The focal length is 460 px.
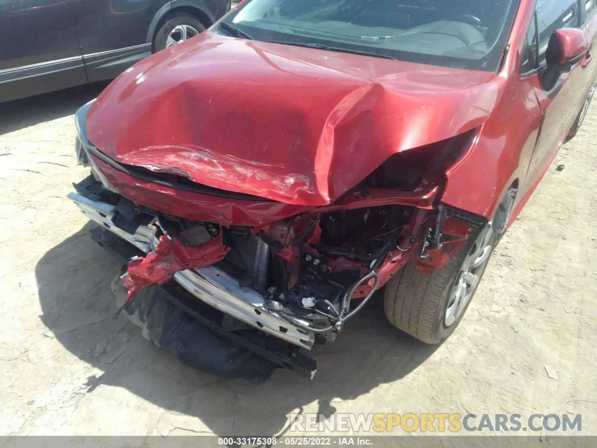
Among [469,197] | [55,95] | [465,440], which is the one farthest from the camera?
[55,95]

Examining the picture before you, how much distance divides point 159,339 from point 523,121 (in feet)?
6.73

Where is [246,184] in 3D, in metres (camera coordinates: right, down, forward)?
(-0.19, -0.15, 1.71)

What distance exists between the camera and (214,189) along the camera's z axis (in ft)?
5.73

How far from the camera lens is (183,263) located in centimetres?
188

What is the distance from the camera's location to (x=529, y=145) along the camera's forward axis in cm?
228

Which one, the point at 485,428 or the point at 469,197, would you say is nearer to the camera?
the point at 469,197

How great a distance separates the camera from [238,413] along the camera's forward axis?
221 cm

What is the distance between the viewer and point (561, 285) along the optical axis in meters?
2.95

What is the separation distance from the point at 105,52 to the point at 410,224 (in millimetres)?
4247

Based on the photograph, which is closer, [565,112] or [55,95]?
[565,112]

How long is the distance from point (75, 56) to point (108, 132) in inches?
124

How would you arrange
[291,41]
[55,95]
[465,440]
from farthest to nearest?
[55,95]
[291,41]
[465,440]

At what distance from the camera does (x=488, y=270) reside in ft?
10.0

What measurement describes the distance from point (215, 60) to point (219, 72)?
18cm

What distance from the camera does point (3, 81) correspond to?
4285 mm

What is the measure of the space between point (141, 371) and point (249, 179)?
1288mm

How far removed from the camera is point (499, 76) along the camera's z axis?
2061mm

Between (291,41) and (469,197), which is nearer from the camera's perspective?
(469,197)

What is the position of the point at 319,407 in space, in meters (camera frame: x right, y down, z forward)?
(0.10, 0.90, 2.24)

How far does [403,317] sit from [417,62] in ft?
4.19

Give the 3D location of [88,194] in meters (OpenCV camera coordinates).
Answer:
(-1.14, -0.16, 2.49)

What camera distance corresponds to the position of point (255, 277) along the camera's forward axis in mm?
2111
